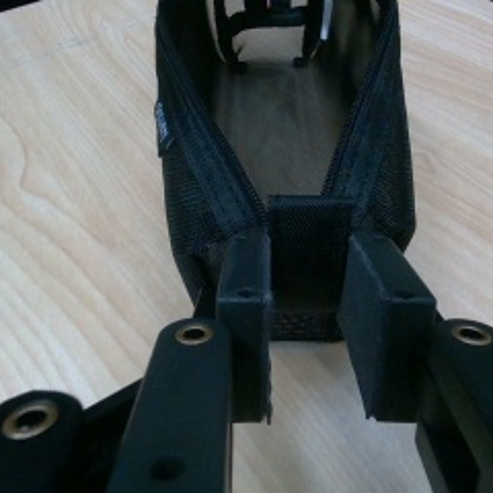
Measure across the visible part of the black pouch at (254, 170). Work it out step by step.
True size ≈ 6.6 cm
Edges: (163, 170), (409, 170)
Apparent size = 409 − 163 = 246 px
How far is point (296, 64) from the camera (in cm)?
26.5
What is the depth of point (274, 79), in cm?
25.8
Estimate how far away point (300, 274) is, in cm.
10.1
